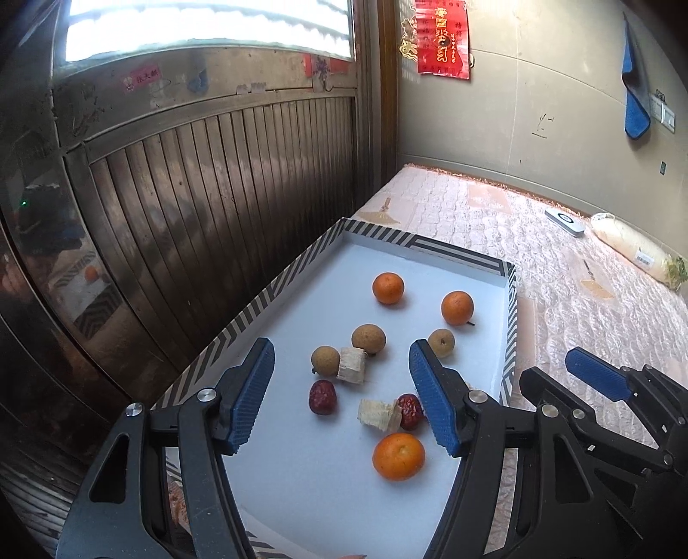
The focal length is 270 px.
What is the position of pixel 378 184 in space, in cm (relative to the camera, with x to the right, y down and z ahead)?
(11.8, -30.3, 78.6)

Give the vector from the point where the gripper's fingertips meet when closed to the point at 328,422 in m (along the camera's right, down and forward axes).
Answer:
(-0.009, 0.070, 0.047)

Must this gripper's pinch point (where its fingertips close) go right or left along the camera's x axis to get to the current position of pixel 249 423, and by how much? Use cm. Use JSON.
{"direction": "left", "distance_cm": 3.0}

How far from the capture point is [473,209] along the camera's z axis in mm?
442

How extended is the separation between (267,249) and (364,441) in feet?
1.133

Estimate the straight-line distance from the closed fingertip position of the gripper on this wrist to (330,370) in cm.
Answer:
7.0

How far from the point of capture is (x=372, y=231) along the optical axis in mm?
324

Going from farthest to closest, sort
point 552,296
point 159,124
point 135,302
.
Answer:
point 552,296, point 135,302, point 159,124

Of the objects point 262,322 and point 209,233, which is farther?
point 209,233

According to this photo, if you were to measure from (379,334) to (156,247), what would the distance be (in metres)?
0.246

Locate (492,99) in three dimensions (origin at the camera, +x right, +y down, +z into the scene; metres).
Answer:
(0.449, -0.540, 0.549)

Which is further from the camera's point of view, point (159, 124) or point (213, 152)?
point (213, 152)

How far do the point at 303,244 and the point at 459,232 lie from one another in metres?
0.305

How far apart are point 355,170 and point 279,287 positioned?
1.695ft

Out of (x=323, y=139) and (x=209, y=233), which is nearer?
(x=209, y=233)

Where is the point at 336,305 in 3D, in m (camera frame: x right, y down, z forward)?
(-0.004, 0.025, 0.268)

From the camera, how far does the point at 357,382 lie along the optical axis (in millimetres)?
189

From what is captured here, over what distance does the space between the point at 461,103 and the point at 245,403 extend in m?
0.876

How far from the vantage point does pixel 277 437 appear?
6.60 inches

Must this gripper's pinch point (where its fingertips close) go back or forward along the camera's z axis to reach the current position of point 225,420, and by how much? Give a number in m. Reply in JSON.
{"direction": "back", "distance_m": 0.064}

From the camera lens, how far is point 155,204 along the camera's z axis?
0.221m

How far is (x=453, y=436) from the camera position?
0.208 feet

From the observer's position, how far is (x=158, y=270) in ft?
0.803

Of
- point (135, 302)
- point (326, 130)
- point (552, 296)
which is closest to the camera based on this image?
point (135, 302)

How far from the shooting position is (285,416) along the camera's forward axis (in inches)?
7.15

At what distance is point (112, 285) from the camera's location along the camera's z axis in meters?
0.189

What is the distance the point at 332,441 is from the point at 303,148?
458 mm
